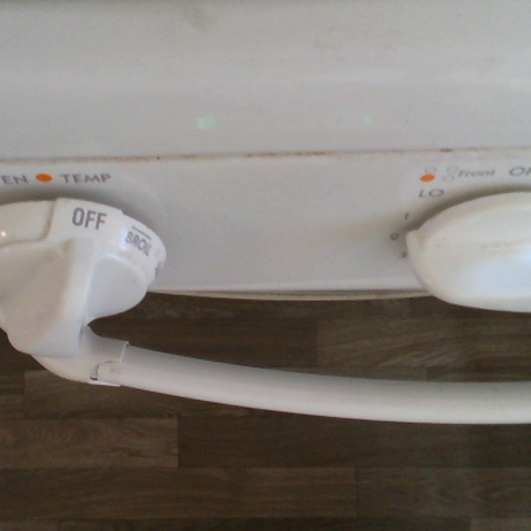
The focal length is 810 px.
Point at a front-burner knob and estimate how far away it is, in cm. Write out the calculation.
Pixel: (503, 250)
Edge pixels: (501, 193), (501, 310)
Size in the image = 310 − 193 = 117 px
Physical size ≈ 3.4 cm
Depth = focal length × physical size ÷ size in the image = 810 × 3.4 ÷ 117 = 23.5 cm
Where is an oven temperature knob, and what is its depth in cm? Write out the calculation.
Pixel: (62, 259)
Edge pixels: (2, 205), (108, 314)
Size in the image = √((108 − 2)² + (314 − 205)²) = 152 px
Physical size ≈ 4.3 cm
Depth = focal length × physical size ÷ size in the image = 810 × 4.3 ÷ 152 = 22.9 cm
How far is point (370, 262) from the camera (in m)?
0.263
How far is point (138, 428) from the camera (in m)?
1.157
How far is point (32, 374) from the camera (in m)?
1.165
